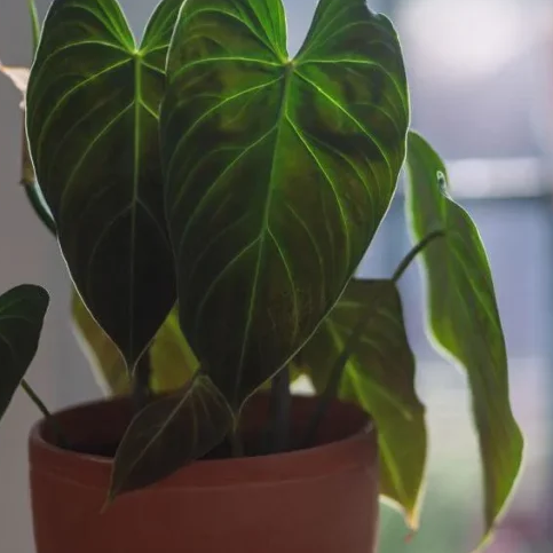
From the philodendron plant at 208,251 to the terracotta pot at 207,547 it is 6 inches.
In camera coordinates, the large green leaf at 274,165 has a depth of 32 inches.
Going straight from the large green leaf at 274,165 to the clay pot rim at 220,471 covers 6 inches.
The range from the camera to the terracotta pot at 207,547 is 34 inches.
